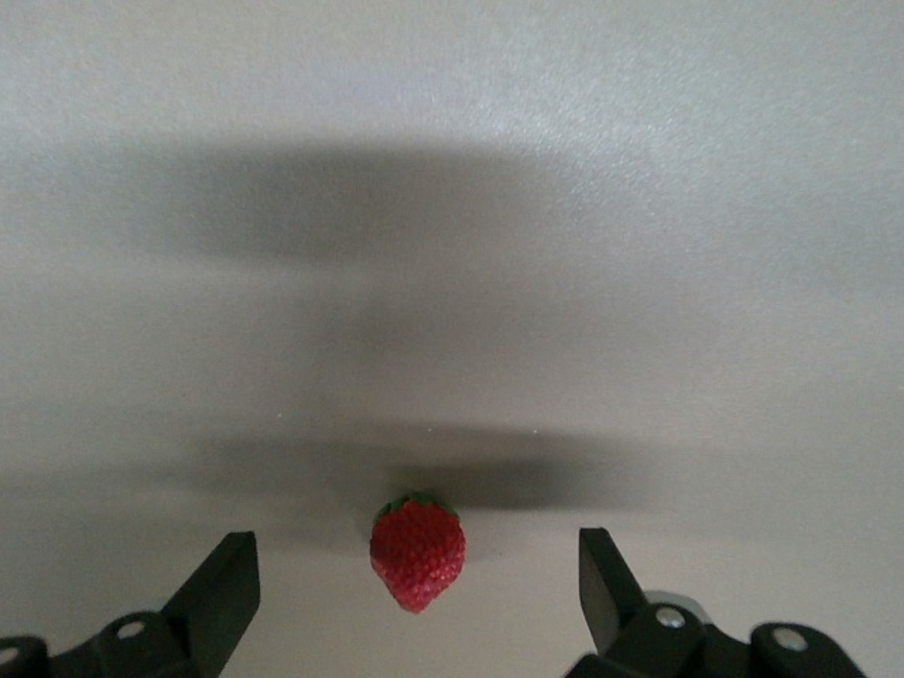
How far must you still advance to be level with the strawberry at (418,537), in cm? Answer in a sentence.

The along-axis distance from the fingertips to the strawberry at (418,537) works out to 0.9 centimeters.

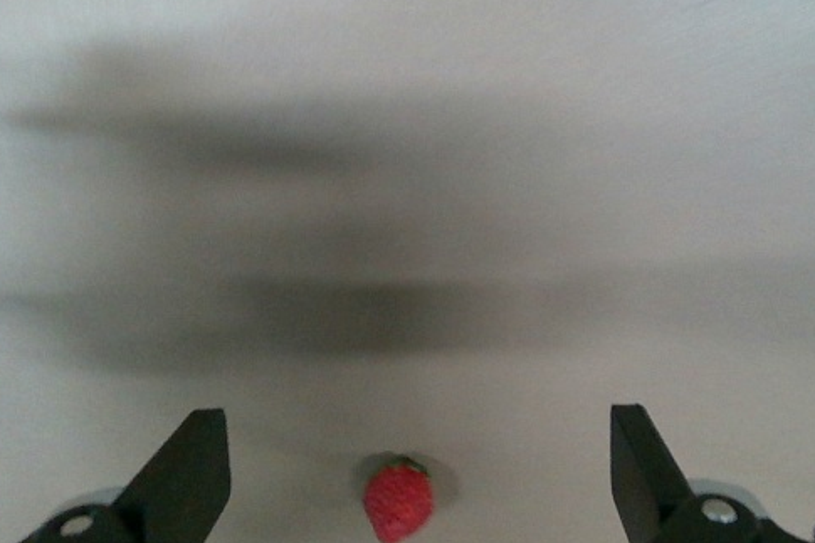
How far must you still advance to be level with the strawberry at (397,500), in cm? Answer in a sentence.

The along-axis distance from the fingertips to the strawberry at (397,500) works out to 12.2 centimeters.

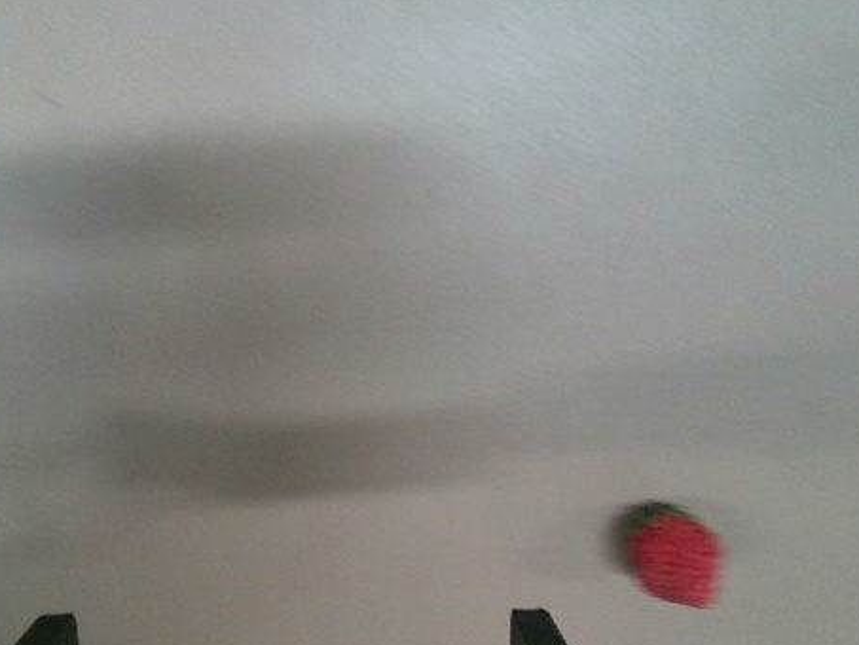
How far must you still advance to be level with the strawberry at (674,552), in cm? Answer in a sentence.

The along-axis distance from the fingertips to the strawberry at (674,552) works out to 8.8 centimeters.

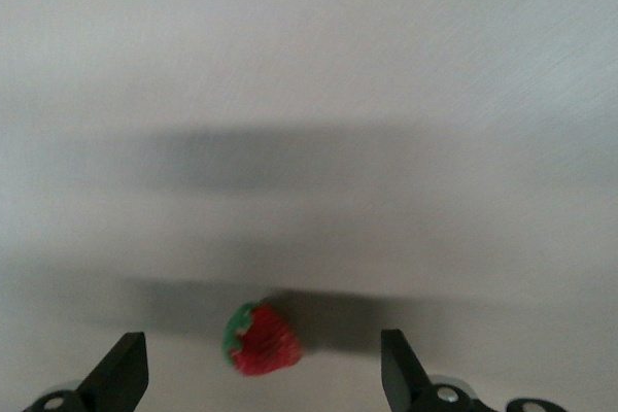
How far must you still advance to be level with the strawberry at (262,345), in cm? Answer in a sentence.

The along-axis distance from the fingertips to the strawberry at (262,345) works out to 2.0 centimeters.

